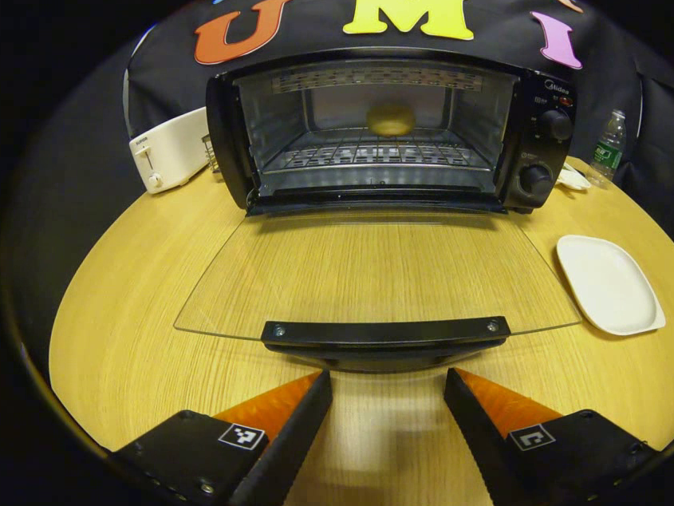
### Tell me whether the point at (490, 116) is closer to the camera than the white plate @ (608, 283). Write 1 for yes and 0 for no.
0

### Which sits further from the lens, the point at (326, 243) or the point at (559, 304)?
point at (326, 243)

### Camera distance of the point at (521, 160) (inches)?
6.9

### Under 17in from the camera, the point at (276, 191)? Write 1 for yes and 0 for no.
1

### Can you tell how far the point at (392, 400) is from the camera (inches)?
5.0

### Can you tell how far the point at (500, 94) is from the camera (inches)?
6.2

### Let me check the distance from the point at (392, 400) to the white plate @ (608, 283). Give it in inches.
9.5

